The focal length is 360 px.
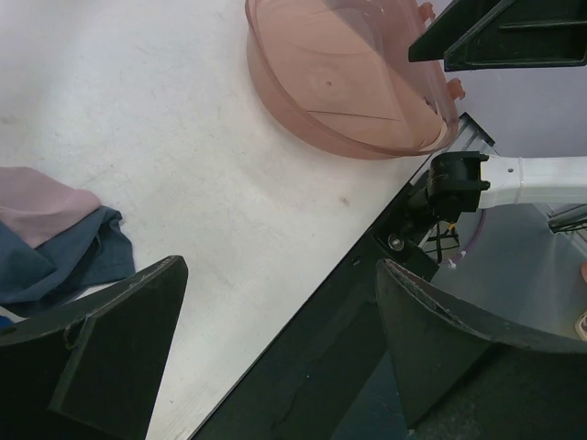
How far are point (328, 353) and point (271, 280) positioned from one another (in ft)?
0.419

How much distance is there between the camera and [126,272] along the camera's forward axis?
429 millimetres

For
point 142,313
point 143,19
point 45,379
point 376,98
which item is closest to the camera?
point 45,379

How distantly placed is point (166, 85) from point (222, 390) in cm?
44.4

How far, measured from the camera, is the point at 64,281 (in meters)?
0.398

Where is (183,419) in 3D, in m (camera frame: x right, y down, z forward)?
(-0.123, 0.223, 0.408)

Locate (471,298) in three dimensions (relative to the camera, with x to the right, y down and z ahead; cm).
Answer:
(31.0, 12.8, 61.5)

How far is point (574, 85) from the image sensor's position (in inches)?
25.86

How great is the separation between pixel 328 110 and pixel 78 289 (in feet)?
1.574

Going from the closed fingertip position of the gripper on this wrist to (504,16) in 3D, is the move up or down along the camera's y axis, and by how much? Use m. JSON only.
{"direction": "up", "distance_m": 0.150}

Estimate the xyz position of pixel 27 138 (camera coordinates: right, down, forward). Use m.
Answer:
(-0.338, -0.109, 0.455)

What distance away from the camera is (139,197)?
0.479 meters

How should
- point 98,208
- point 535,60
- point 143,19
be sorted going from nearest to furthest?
point 535,60 → point 98,208 → point 143,19

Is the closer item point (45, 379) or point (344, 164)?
point (45, 379)

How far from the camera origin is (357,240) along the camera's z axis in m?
0.573

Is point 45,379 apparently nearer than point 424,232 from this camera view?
Yes

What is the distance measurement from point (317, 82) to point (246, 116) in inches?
6.68

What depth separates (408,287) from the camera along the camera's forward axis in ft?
0.351

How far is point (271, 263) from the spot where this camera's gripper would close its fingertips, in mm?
364

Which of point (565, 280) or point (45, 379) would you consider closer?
point (45, 379)

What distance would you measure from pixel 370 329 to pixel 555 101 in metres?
0.570

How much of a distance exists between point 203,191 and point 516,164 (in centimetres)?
42.6

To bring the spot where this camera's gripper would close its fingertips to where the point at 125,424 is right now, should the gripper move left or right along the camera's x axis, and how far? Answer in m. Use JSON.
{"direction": "left", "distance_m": 0.041}

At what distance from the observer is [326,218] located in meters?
0.568

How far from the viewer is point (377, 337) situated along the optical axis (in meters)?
0.526

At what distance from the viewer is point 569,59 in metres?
0.226

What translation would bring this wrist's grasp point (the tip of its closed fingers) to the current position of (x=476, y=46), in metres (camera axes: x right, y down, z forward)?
(0.127, -0.135, 0.086)
